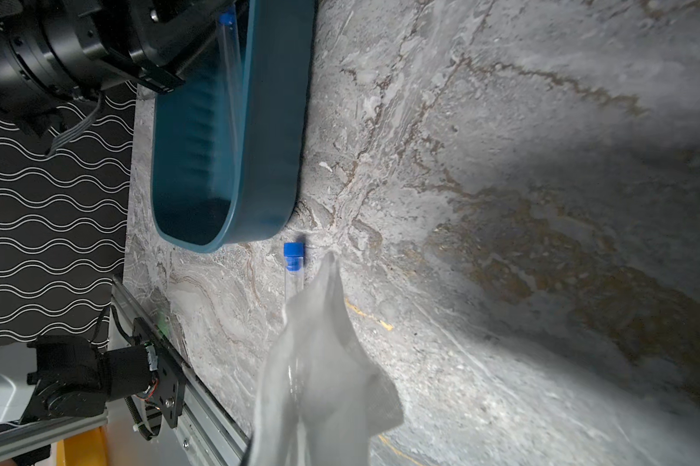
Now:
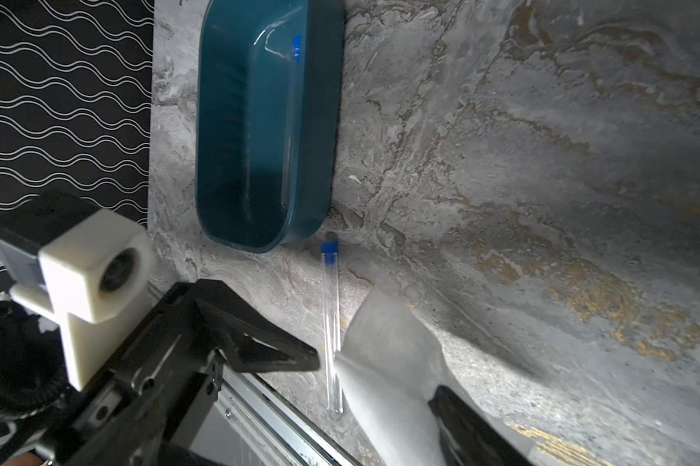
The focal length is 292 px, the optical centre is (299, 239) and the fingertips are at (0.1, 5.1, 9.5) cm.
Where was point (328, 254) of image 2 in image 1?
[291, 258]
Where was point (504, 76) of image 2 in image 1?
[510, 16]
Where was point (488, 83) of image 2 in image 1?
[489, 29]
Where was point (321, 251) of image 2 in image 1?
[284, 253]
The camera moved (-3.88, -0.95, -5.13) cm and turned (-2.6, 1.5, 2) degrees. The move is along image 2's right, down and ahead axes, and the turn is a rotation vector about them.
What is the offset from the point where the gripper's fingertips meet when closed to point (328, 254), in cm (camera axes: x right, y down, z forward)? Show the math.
Match in image 1: (291, 258)
Lens distortion: small
Corrected for the turn = (291, 258) rotated by (2.6, -1.5, -2) degrees = (284, 245)
Disparity in x = 284 − 328 = -44 px
Pixels from centre = 284 − 299 = -15 px
Depth = (focal length × move right − pixels from centre × move ahead) / disparity = (292 × (-3.88) − (-15) × (-5.13)) / (-44) = (-1132.96 − 76.95) / (-44) = -1209.91 / (-44) = 27.5 cm
Right of the camera = (x − centre x) × depth / focal length = (328 − 299) × 27.5 / 292 = 2.7 cm
Down from the camera = (y − centre y) × depth / focal length = (254 − 239) × 27.5 / 292 = 1.4 cm
From the fingertips = (right, down, depth) − fingertips = (2.7, 1.4, 27.5) − (0.1, 5.1, 9.5) = (2.6, -3.7, 18.0) cm
Would closing now pinch that exact spot? no
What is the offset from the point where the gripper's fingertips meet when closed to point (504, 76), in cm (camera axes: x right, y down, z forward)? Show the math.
Match in image 1: (510, 16)
Lens distortion: small
Corrected for the turn = (510, 16) rotated by (2.6, -1.5, -2) degrees = (498, -9)
Disparity in y = -9 − 76 = -85 px
Pixels from centre = -9 − 239 = -248 px
Depth = (focal length × move down − pixels from centre × move ahead) / disparity = (292 × (-0.95) − (-248) × (-5.13)) / (-85) = (-277.4 − 1272.24) / (-85) = -1549.64 / (-85) = 18.2 cm
Right of the camera ≈ 12.9 cm
Down from the camera ≈ -9.5 cm
From the fingertips = (right, down, depth) − fingertips = (12.9, -9.5, 18.2) − (0.1, 5.1, 9.5) = (12.8, -14.6, 8.7) cm
Would closing now pinch that exact spot? no
